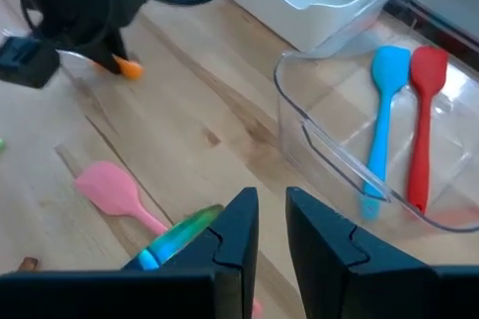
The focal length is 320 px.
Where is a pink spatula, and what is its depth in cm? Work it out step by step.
Position in the image: (105, 184)
Opposite edges: (112, 214), (137, 186)
Apparent size = √((137 - 112)² + (214 - 186)²) = 38 px
Physical size ≈ 3.3 cm
Depth = focal length × physical size / apparent size = 320 × 3.3 / 38 = 27.8 cm
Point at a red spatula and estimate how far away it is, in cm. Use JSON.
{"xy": [430, 57], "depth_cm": 35.9}
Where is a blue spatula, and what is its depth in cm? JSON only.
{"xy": [390, 62], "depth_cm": 35.6}
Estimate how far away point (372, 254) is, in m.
0.06
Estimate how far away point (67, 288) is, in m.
0.03
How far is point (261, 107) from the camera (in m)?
0.34
